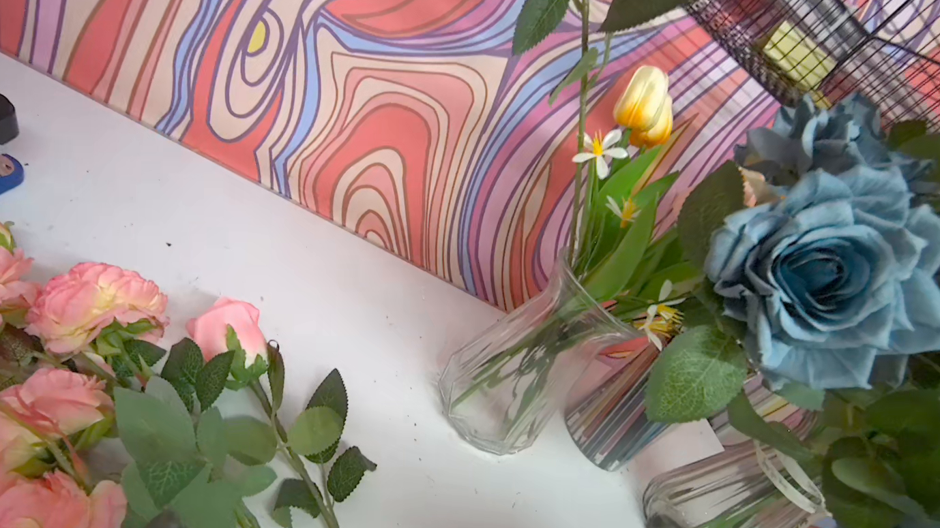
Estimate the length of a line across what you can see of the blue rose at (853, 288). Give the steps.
True size ≈ 10.0 cm
Edge pixels: (796, 184), (902, 378)
Apparent size = sqrt((902 - 796)^2 + (378 - 184)^2) = 221 px
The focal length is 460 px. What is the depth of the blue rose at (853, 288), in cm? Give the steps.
Depth = focal length * true size / apparent size = 460 * 10.0 / 221 = 20.8 cm
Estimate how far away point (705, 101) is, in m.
0.540
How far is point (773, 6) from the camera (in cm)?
45.4
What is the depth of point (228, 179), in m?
0.512
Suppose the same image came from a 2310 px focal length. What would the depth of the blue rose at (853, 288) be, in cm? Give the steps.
Depth = focal length * true size / apparent size = 2310 * 10.0 / 221 = 104.5 cm
